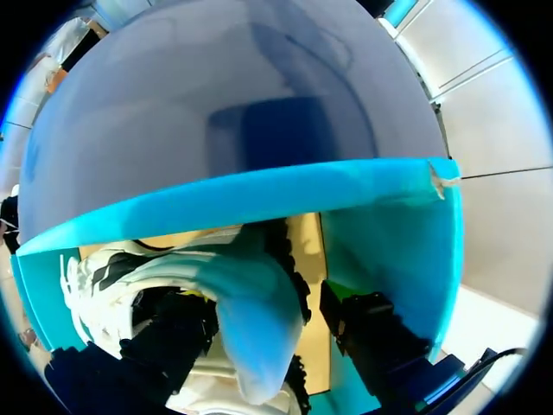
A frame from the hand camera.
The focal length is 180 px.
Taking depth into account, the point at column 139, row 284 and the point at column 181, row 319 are 3.6 cm apart.
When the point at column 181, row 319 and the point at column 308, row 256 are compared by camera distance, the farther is the point at column 308, row 256.
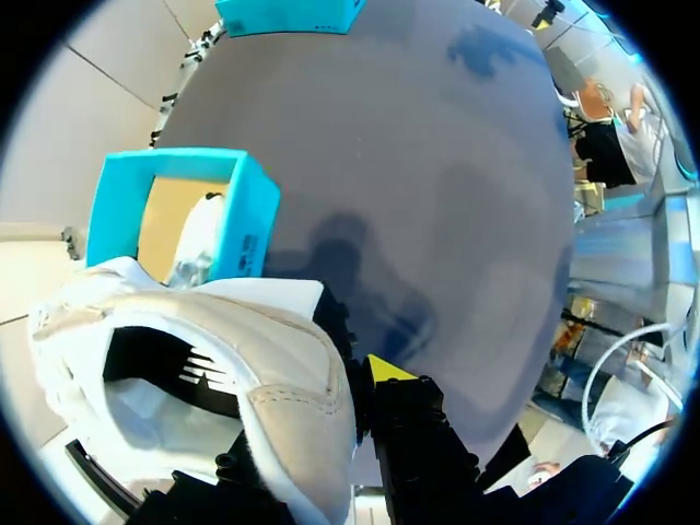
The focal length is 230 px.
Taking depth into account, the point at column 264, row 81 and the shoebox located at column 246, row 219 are 31.6 cm apart.
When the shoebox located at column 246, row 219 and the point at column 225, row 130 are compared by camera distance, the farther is the point at column 225, row 130.
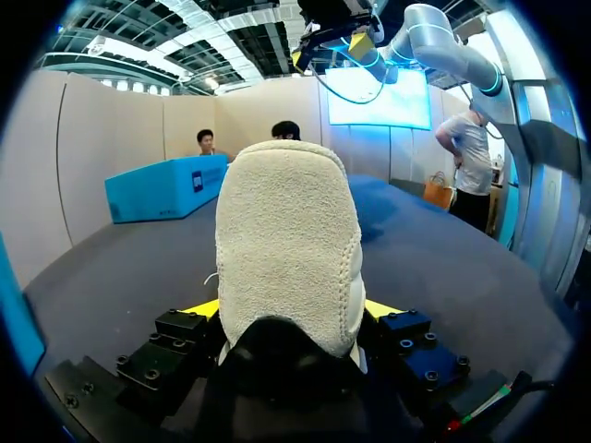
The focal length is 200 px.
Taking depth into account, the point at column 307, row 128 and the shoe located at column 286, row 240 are 234.1 cm apart.
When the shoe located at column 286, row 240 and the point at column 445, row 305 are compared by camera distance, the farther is the point at column 445, row 305.
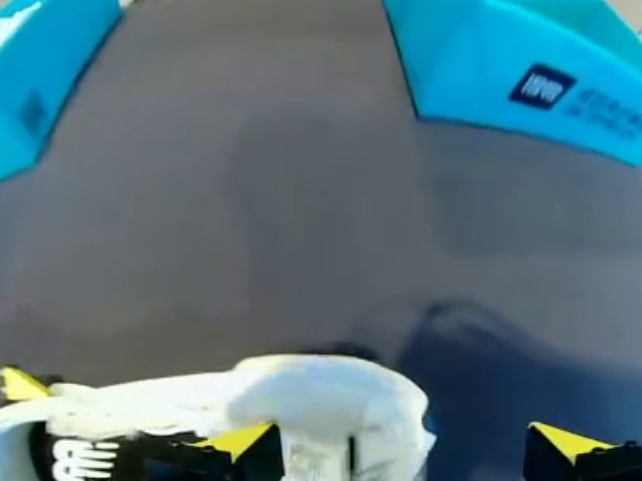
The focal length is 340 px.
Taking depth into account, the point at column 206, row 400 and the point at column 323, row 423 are 6.4 cm apart.
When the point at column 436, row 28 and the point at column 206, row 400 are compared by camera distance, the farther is the point at column 436, row 28.
